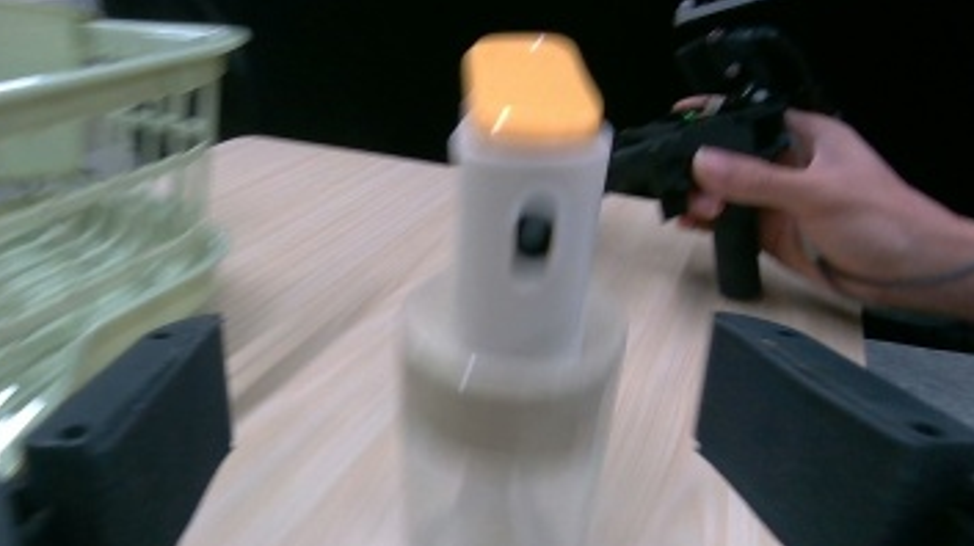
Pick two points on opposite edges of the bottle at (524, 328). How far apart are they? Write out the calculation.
Actual span ≈ 5.7 cm
Opposite edges: (404, 328), (624, 328)
Span in the image = 624 - 404 = 220 px
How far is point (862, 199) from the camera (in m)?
0.29
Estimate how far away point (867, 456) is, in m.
0.07
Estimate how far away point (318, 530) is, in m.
0.23
